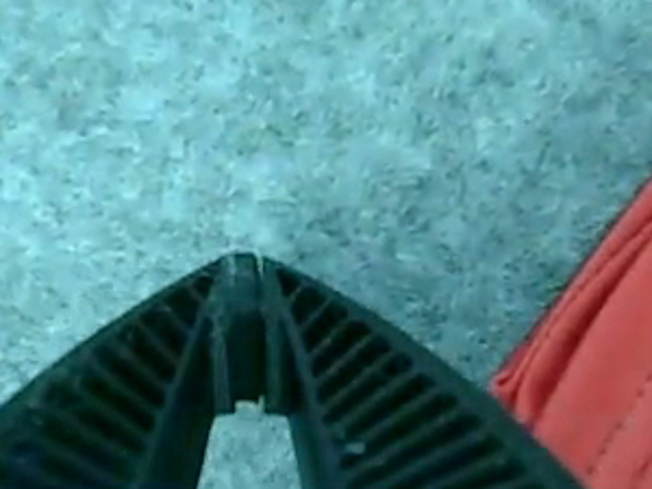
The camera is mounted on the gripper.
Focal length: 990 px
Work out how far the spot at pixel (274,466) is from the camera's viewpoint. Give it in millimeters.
146 mm
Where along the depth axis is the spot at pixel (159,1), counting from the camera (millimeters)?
121 mm
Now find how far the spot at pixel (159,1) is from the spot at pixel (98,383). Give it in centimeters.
4.8 cm
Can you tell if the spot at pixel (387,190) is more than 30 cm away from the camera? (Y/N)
N
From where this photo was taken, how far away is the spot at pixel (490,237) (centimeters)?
13.5 cm
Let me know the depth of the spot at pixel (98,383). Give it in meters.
0.103 m
